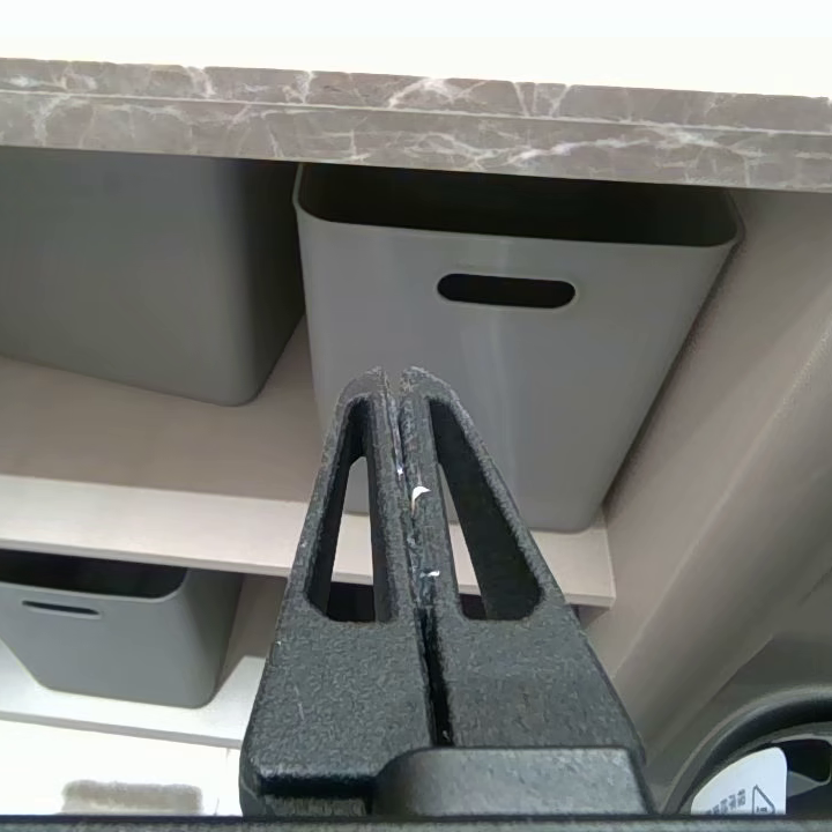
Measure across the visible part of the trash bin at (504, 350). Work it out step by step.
True span ~ 23.3 cm
Edges: (310, 339), (671, 361)
Span in pixels = sqrt((671 - 310)**2 + (361 - 339)**2) = 362 px
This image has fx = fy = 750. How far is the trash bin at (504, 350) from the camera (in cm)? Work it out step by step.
Depth = focal length * true span / span in pixels = 750 * 23.3 / 362 = 48.3 cm
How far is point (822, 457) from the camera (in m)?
0.39
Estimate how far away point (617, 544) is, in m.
0.61
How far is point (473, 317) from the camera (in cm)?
46.3
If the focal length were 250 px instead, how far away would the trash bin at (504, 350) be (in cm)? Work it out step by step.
Depth = focal length * true span / span in pixels = 250 * 23.3 / 362 = 16.1 cm
